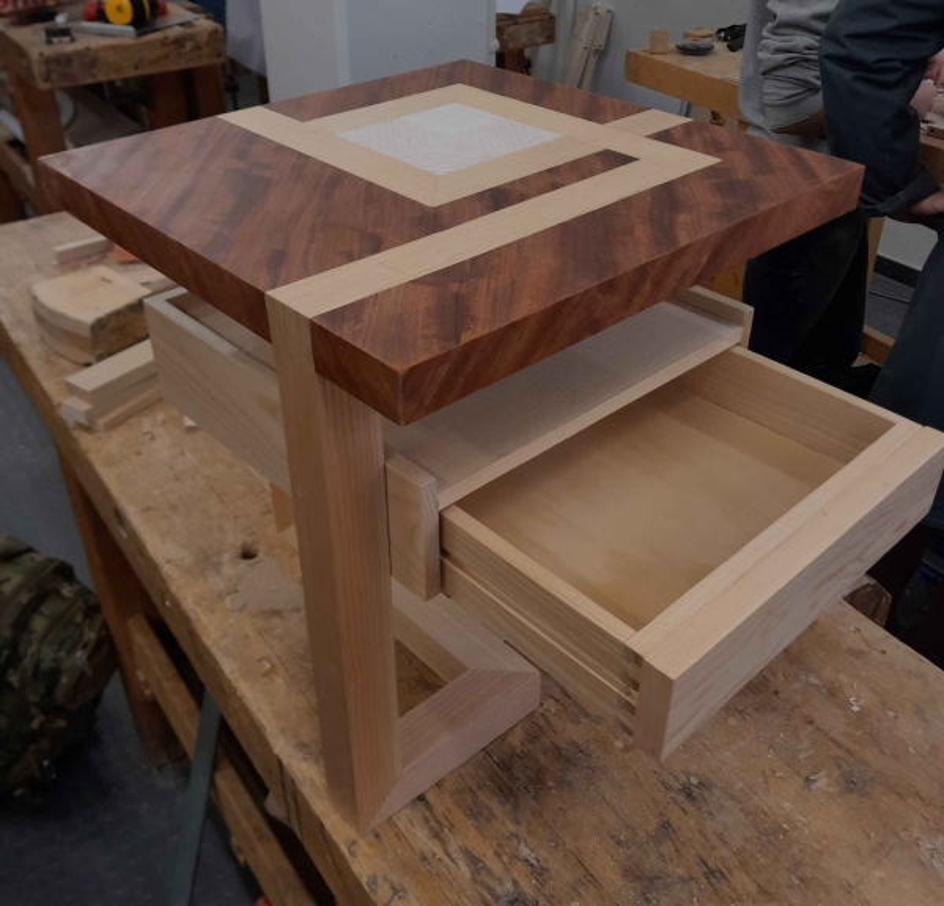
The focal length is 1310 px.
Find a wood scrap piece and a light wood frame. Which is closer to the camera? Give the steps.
Wood scrap piece: pixel (95, 309), depth ≈ 166.9 cm
Light wood frame: pixel (378, 607), depth ≈ 104.4 cm
Depths: 104.4 < 166.9
Answer: light wood frame
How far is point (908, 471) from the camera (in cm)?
102.9
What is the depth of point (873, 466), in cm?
103.3
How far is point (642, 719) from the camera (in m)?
0.900
